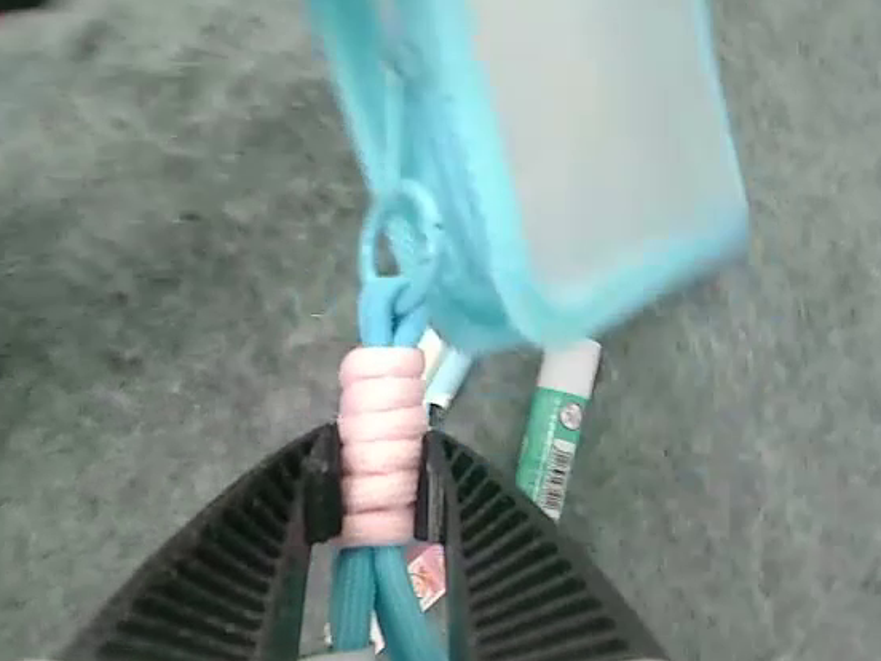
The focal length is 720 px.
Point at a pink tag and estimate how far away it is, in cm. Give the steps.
Pixel: (382, 390)
Edges: (380, 545), (383, 349)
Apparent size = √((383 - 380)² + (545 - 349)²) = 196 px
Actual size ≈ 3.6 cm
Depth = focal length × actual size / apparent size = 720 × 3.6 / 196 = 13.2 cm
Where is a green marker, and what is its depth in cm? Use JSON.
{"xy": [554, 428], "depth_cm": 27.8}
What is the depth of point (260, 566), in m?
0.098
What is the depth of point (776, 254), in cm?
33.1
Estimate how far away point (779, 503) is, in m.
0.303
